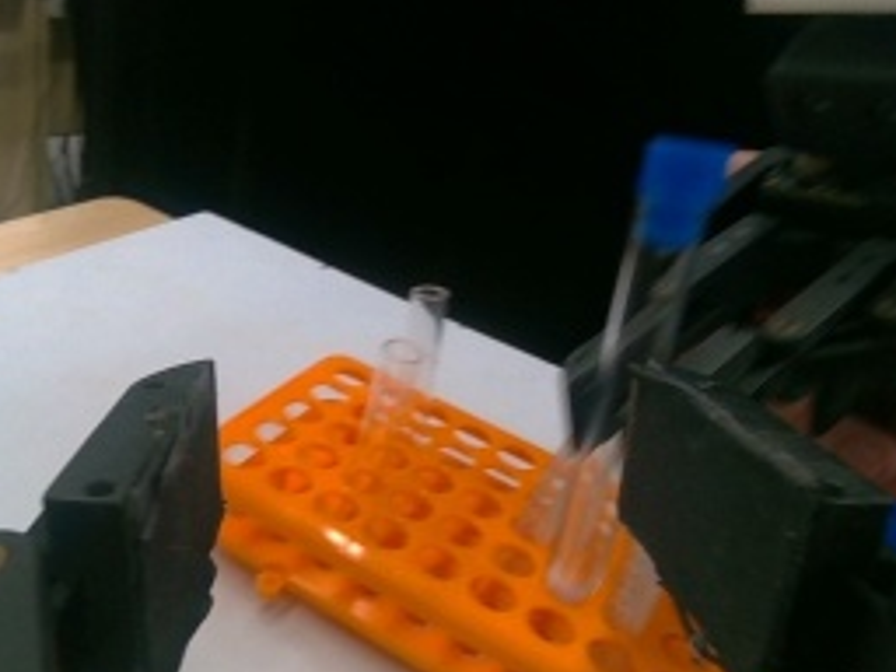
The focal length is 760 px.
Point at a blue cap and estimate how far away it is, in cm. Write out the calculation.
Position in the image: (684, 169)
Edges: (638, 183), (717, 200)
Span in the image = sqrt((717 - 638)^2 + (200 - 183)^2) = 81 px
Actual span: about 1.7 cm
Distance from the camera = focal length * actual span / span in the image = 760 * 1.7 / 81 = 16.0 cm
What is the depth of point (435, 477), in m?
0.332
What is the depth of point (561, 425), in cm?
46.8
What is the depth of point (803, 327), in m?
0.181
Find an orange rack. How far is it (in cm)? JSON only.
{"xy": [379, 537], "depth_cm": 29.8}
